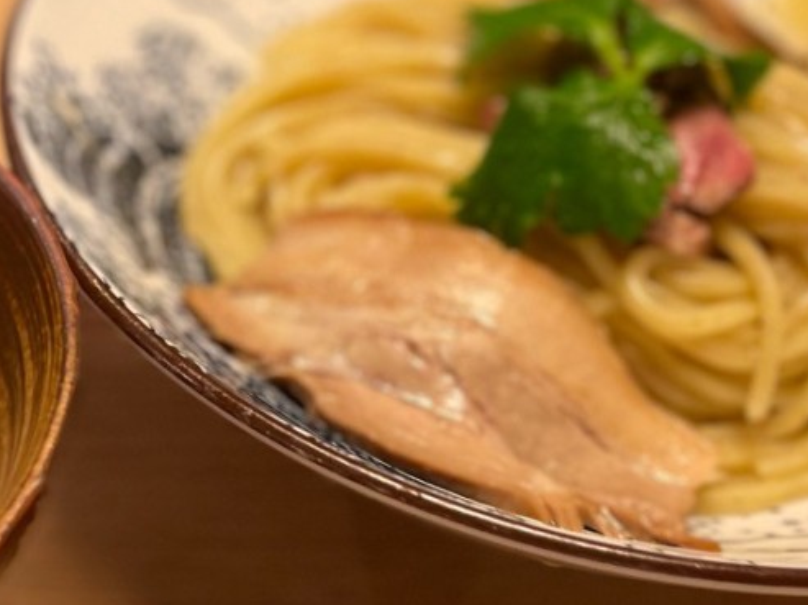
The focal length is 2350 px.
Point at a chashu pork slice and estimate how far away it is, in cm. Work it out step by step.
Location: (463, 369)
Edges: (251, 263), (695, 489)
Apparent size = √((695 - 251)² + (489 - 263)²) = 498 px
Physical size ≈ 9.7 cm
Distance from the camera = focal length · physical size / apparent size = 2350 · 9.7 / 498 = 45.8 cm
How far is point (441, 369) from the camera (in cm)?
45.4
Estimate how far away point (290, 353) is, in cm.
45.7
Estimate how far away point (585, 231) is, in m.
0.483
